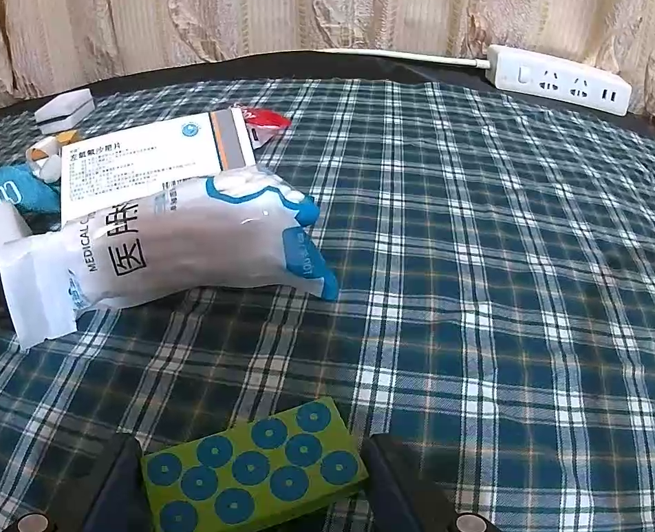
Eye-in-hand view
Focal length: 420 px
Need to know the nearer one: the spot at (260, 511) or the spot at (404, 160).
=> the spot at (260, 511)
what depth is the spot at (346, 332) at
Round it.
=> ~16 centimeters
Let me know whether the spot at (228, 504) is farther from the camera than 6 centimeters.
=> yes
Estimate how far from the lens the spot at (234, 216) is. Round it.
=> ~15 centimeters
